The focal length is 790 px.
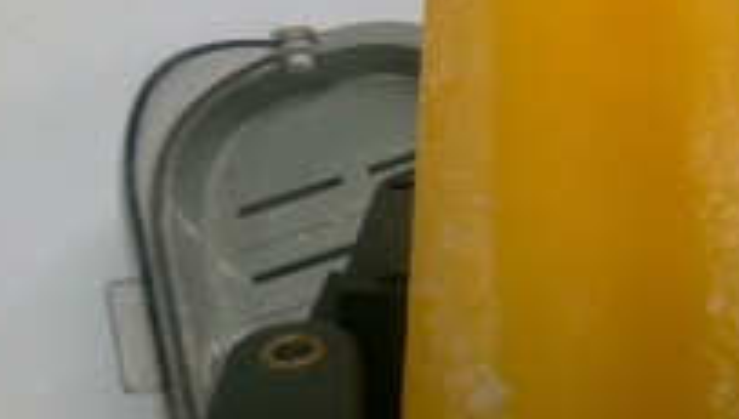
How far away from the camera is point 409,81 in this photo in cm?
18.8

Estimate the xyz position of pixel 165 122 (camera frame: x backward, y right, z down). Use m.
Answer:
(-0.183, -0.043, -0.019)

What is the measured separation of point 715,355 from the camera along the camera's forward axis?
0.219 ft

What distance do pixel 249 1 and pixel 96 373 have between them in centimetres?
11.0

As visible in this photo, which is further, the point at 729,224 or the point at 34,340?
the point at 34,340

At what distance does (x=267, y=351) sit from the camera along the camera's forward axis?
3.21 inches

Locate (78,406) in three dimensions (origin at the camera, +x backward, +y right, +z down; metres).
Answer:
(-0.201, -0.068, 0.047)

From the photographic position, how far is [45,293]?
21.0 centimetres

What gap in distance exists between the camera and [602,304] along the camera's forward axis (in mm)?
70

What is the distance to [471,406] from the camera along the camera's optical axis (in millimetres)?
70

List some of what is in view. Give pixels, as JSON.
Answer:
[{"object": "clear grey plastic lid", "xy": [263, 198]}]

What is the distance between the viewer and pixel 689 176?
73mm

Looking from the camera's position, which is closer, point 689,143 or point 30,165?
point 689,143

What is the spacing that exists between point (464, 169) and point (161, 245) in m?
0.115

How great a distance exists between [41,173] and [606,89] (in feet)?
0.585

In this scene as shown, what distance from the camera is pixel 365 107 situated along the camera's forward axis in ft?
0.620

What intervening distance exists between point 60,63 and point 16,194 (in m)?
0.038

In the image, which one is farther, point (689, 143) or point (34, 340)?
point (34, 340)
